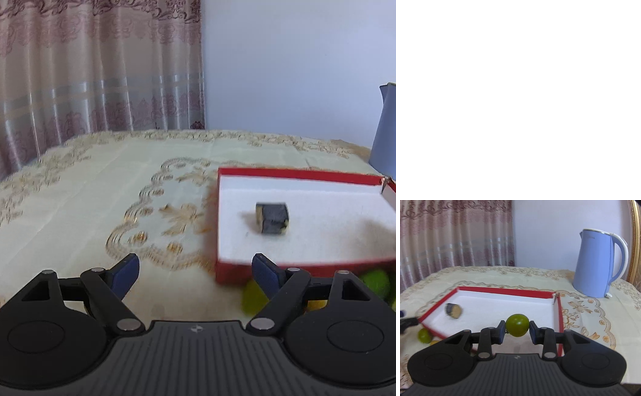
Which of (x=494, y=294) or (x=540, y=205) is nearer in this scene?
(x=494, y=294)

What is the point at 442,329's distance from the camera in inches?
8.47

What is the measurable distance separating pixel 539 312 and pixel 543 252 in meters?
0.966

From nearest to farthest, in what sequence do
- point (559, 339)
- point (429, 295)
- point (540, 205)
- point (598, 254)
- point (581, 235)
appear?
1. point (559, 339)
2. point (598, 254)
3. point (581, 235)
4. point (429, 295)
5. point (540, 205)

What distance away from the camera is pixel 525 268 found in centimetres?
58.9

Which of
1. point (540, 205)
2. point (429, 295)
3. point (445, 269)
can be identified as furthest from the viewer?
point (540, 205)

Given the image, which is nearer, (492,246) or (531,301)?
(531,301)

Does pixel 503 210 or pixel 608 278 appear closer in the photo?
pixel 608 278

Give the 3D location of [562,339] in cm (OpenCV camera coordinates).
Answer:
(3.8, 3.8, 8.5)

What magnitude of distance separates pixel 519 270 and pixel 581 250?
0.314m

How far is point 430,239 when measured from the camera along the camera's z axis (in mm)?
647

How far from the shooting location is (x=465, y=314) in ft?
0.871

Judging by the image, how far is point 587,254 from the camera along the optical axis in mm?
298

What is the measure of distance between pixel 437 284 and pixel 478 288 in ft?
1.027

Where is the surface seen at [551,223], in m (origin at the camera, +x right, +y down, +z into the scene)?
(0.324, -0.685, 0.876)

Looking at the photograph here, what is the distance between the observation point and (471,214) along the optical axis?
30.03 inches

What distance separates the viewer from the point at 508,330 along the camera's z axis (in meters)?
0.136

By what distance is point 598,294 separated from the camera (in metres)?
0.313

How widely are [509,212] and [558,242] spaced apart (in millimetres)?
685

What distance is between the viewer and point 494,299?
320 mm

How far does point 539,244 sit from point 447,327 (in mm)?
1105

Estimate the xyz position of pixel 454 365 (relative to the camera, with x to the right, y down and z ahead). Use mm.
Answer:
(-32, 36, 43)

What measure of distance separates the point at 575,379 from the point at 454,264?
1.086 m
